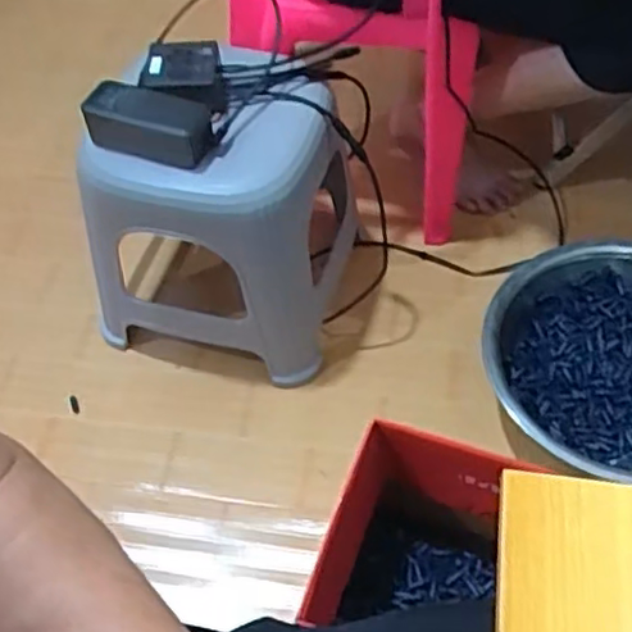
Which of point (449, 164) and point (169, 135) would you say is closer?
point (169, 135)

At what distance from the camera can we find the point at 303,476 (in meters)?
0.978

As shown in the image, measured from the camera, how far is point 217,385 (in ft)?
3.505

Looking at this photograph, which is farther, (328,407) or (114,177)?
(328,407)

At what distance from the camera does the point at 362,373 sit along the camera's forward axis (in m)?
1.072

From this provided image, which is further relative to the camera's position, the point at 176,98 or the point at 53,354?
the point at 53,354

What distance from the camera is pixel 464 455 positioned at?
767 millimetres

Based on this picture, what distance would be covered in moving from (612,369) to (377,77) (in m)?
0.532

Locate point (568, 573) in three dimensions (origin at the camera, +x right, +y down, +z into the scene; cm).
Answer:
(12.1, 12.4, 38.9)

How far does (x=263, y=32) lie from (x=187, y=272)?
1.173ft

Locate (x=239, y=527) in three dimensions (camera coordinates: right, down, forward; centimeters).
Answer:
(-9.1, 25.0, 95.0)

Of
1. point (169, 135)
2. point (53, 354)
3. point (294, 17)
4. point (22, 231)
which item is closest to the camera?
point (169, 135)

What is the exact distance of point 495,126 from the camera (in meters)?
1.123

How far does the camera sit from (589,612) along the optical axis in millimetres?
377

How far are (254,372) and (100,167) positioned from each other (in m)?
0.349

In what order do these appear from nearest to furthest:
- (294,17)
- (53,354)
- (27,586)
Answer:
1. (27,586)
2. (294,17)
3. (53,354)

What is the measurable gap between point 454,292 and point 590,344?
195mm

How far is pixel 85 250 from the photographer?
125.9 cm

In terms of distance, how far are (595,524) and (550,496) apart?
25mm

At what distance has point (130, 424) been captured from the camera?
1.023 metres

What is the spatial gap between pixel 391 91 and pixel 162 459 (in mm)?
637

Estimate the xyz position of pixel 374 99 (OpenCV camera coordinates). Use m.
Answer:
(0.089, -0.329, 1.238)

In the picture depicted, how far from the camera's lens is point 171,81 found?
34.96 inches
